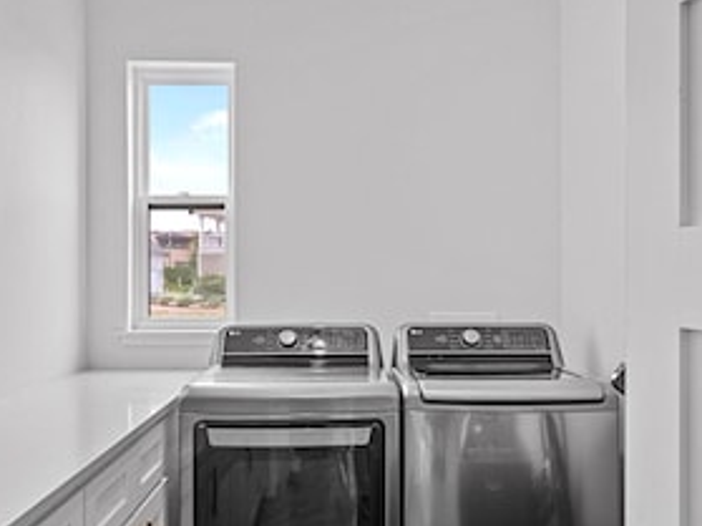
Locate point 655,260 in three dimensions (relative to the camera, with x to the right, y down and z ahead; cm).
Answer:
(31, 0, 95)

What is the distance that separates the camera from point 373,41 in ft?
12.0

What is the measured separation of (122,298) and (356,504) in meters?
1.37

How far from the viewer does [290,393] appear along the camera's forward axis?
2720mm

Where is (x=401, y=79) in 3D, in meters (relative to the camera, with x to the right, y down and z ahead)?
(0.19, -0.70, 3.65)

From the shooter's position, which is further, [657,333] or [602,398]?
[602,398]

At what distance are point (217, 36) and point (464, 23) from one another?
94 cm

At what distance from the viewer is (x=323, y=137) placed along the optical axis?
364 cm

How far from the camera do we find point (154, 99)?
375 cm

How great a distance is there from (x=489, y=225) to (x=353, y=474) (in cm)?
130

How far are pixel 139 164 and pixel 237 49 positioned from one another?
58cm

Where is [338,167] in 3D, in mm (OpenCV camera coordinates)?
(-47, -361, 3642)

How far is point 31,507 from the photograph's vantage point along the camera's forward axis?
1.47m

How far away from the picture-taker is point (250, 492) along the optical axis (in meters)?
2.71

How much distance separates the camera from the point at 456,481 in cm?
269

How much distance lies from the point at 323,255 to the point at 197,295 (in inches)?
20.5

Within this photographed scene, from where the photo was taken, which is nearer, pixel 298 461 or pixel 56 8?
pixel 298 461

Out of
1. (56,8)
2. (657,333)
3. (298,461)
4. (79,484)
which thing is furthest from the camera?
(56,8)

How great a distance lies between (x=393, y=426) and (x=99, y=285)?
1.42m

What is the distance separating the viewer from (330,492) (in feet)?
8.92

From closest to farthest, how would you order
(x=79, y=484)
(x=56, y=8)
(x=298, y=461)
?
(x=79, y=484)
(x=298, y=461)
(x=56, y=8)

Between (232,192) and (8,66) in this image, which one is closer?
(8,66)

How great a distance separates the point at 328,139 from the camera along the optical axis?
3.64 metres
